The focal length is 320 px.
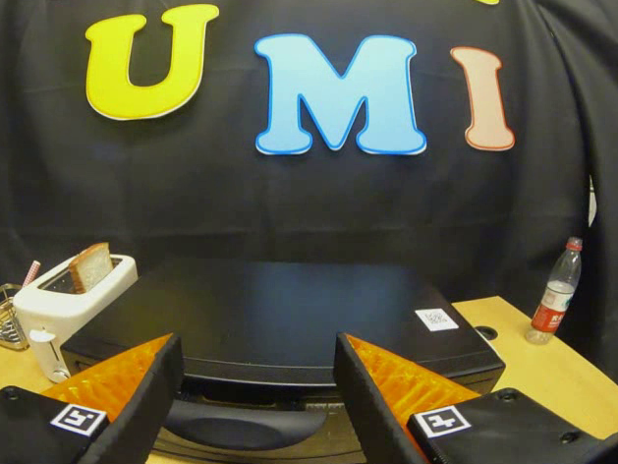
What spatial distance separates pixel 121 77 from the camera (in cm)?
48.6

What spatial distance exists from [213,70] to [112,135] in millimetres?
256

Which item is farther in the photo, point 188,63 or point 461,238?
point 461,238

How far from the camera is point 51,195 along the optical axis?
52.3 cm

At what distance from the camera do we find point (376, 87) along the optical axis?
572 millimetres

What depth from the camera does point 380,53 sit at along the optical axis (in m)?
0.552

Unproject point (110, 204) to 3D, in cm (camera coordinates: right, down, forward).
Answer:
(-40.4, -5.7, 55.6)

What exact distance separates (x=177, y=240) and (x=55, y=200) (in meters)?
0.312

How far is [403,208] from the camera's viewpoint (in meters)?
0.650

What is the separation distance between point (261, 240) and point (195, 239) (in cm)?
13.4

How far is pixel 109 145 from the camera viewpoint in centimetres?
52.4

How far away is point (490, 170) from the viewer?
25.91 inches

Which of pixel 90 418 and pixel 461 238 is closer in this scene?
pixel 90 418

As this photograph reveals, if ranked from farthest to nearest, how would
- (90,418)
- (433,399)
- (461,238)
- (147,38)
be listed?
(461,238)
(147,38)
(433,399)
(90,418)

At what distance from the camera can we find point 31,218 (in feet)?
1.721

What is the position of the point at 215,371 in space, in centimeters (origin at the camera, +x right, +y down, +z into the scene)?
(-5.7, 10.6, 18.3)

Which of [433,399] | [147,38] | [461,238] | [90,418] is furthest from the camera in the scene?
[461,238]

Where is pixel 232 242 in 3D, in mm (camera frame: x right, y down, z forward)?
(-151, 25, 617)

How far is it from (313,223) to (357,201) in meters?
0.101

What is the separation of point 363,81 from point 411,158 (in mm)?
208

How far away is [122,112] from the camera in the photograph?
1.659ft

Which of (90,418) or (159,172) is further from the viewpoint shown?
(159,172)

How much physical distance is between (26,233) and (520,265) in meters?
1.282
